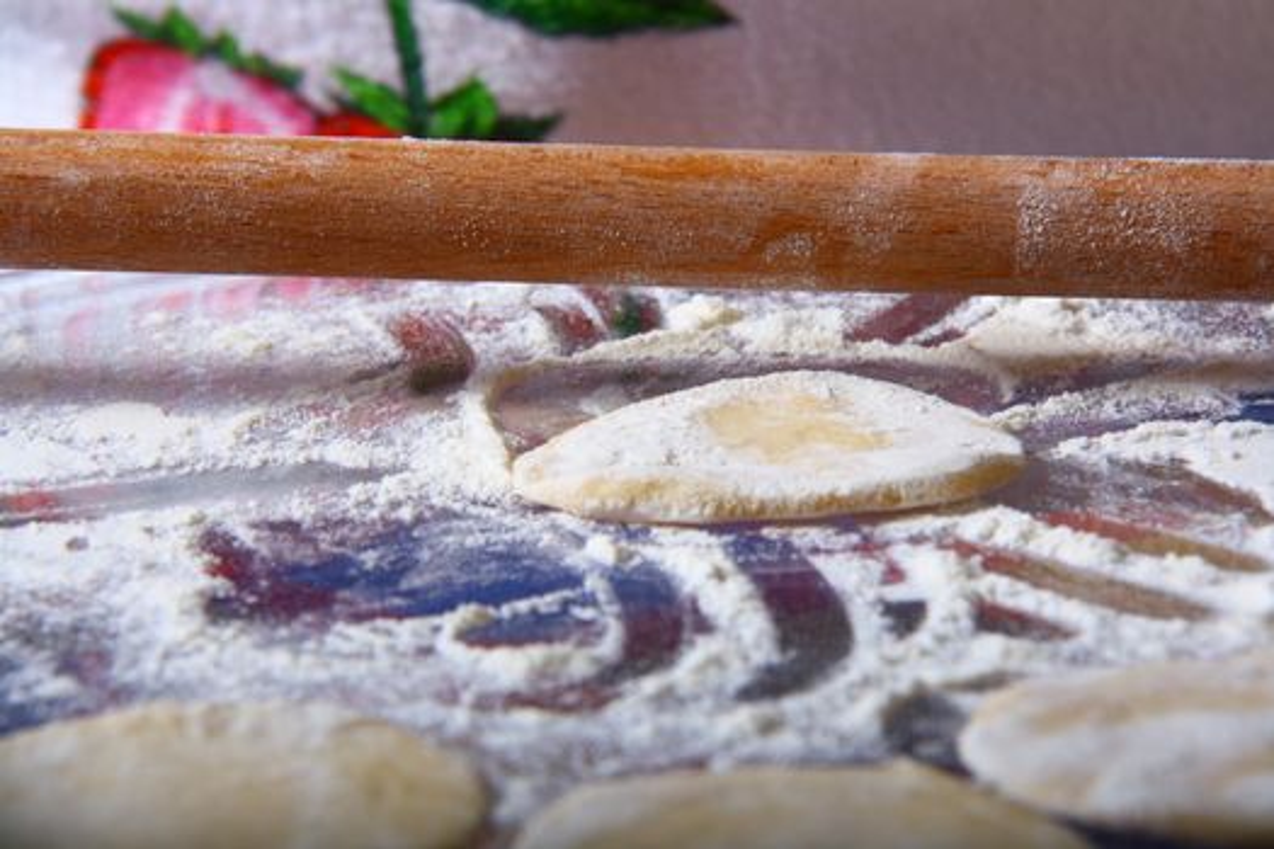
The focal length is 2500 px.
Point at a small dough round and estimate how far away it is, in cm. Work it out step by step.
Location: (770, 454)
Edges: (513, 469), (1013, 440)
Size in the image = √((1013 - 513)² + (469 - 440)²) = 501 px
Actual size ≈ 9.0 cm
Distance = focal length × actual size / size in the image = 2500 × 9.0 / 501 = 44.9 cm
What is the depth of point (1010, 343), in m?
0.52
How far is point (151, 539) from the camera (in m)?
0.43
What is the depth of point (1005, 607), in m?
0.41
